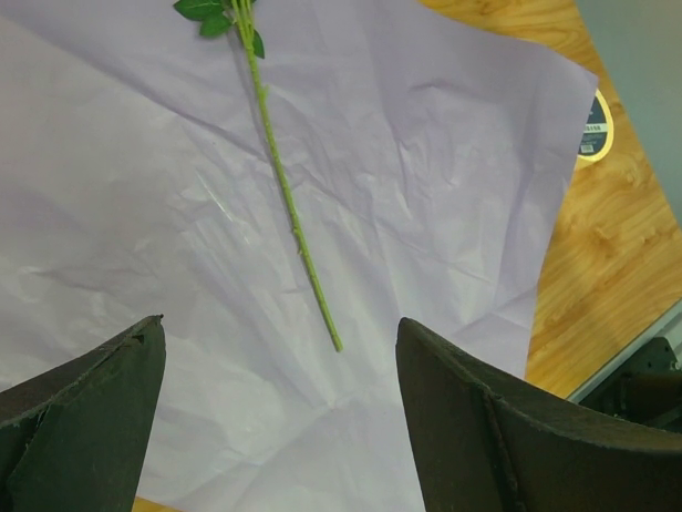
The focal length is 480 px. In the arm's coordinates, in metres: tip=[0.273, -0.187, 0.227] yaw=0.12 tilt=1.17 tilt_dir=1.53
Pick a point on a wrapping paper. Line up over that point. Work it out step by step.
Wrapping paper: pixel (44, 204)
Going straight down, the gripper lands at: (171, 363)
Error right in the picture ≈ -0.095 m
Error up in the picture ≈ 0.105 m
Picture right, in the arm's axes = (cos(yaw), sin(yaw)) = (cos(0.12), sin(0.12)) = (0.993, 0.120)
Picture up, in the arm's axes = (-sin(yaw), cos(yaw)) = (-0.120, 0.993)
Move = error right · picture right + error up · picture up = -0.095 · (0.993, 0.120) + 0.105 · (-0.120, 0.993) = (-0.107, 0.093) m
New position = tip + move = (0.273, -0.187) + (-0.107, 0.093) = (0.166, -0.094) m
Length of the move = √((-0.107)² + 0.093²) = 0.142 m
Lined up before the move (within 0.02 m)? 0.142 ≥ 0.02, so no
